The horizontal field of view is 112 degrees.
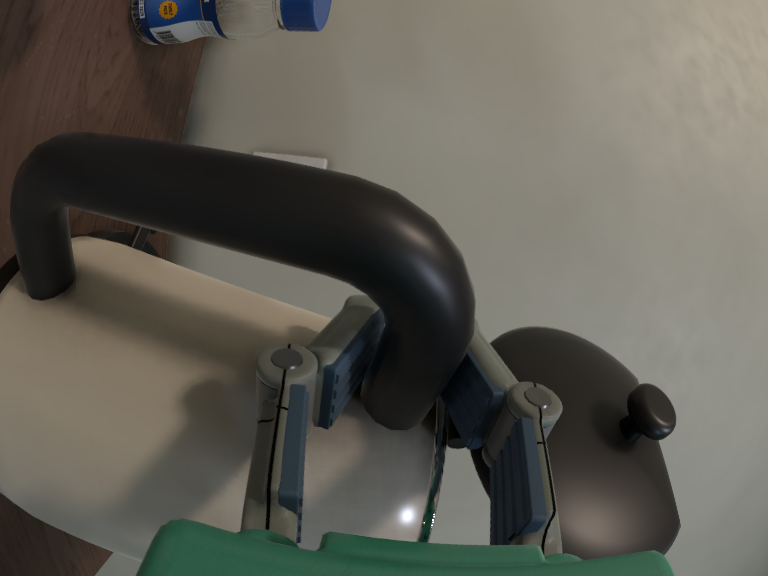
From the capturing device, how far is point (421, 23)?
14.69 inches

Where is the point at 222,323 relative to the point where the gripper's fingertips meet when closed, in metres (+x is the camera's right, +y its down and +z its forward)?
(-0.064, -0.007, 0.004)

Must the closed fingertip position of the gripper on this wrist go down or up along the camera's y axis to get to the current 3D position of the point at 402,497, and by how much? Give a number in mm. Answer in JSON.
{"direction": "down", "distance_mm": 45}

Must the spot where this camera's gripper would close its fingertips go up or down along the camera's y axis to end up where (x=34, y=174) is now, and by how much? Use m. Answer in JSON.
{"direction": "up", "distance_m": 0.051}

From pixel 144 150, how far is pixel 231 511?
103mm

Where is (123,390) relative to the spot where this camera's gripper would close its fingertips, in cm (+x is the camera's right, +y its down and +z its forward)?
(-9.0, 1.3, -2.3)

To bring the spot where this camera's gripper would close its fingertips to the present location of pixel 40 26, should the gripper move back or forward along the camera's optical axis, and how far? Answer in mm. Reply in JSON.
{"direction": "forward", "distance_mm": 18}

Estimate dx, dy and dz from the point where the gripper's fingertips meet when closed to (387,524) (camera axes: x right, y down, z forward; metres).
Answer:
(-0.006, 0.053, -0.020)

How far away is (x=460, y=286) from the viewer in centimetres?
8.8

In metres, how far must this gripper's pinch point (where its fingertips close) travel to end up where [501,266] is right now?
0.312

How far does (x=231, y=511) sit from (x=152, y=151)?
102 mm

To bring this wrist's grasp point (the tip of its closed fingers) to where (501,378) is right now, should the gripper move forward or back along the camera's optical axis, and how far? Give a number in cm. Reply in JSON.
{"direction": "back", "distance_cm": 2.7}

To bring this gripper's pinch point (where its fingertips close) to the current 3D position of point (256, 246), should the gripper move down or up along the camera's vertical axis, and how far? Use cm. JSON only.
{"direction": "up", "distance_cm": 2.8}

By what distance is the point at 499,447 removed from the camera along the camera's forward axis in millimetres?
95

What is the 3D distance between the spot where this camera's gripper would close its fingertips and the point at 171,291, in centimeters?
9.1

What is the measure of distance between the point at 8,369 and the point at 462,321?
154 mm

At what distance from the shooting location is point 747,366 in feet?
1.393

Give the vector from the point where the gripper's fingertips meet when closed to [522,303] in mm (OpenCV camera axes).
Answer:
(146, -2, 290)

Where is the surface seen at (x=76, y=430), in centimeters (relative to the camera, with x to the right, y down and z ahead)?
(-10.0, 4.6, 9.4)

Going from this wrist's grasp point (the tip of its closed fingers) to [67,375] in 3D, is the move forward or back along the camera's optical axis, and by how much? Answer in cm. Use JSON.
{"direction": "back", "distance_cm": 2.7}
